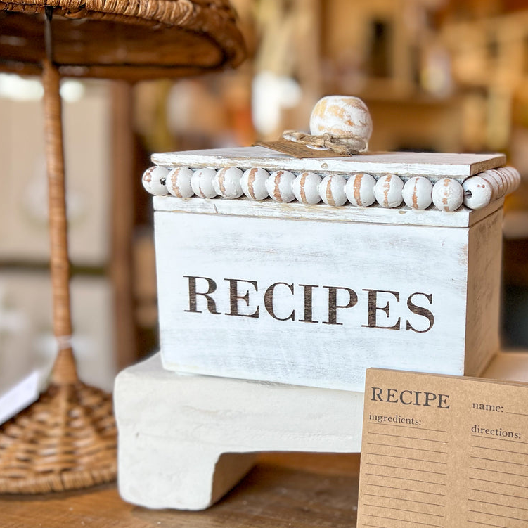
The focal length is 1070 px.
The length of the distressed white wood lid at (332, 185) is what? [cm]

18.6

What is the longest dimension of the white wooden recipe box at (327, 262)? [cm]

17.7

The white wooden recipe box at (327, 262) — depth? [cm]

55.3

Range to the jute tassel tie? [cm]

57.5

